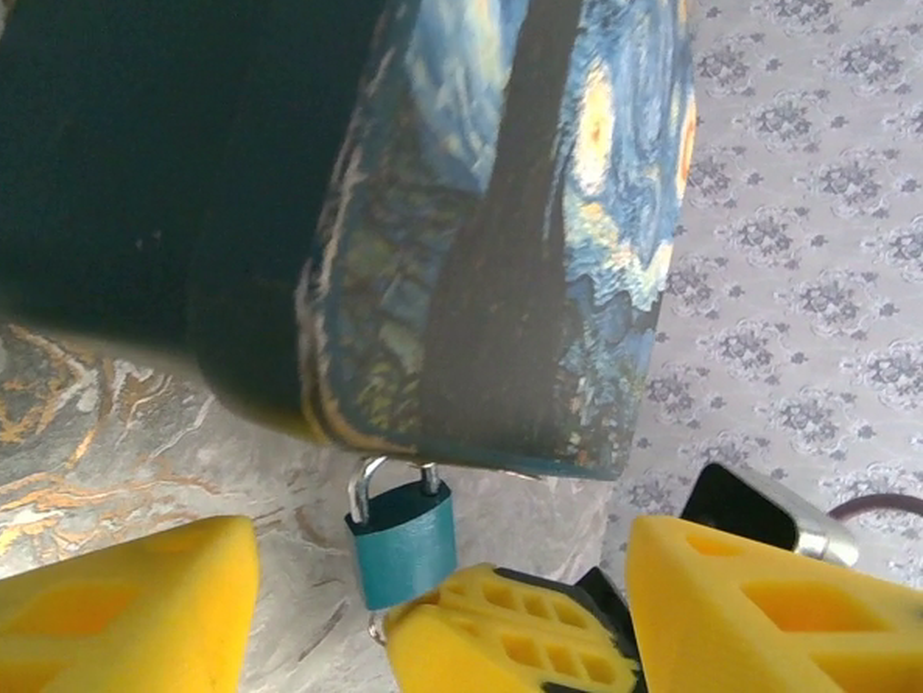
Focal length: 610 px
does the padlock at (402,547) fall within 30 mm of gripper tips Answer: no
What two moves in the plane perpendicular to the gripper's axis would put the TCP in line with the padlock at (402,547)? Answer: left: 8 mm and down: 33 mm
